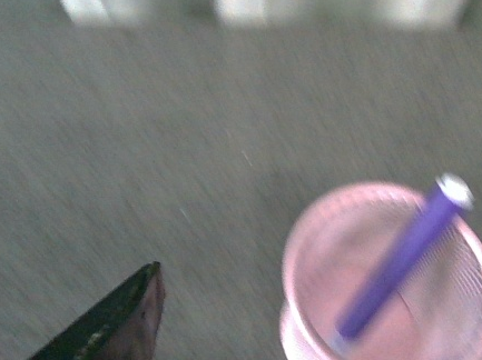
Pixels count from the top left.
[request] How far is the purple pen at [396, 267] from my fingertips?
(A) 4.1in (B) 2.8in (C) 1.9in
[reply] A
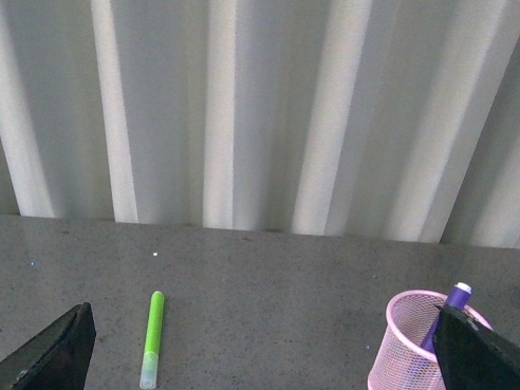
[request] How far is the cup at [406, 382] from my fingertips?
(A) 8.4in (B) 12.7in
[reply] B
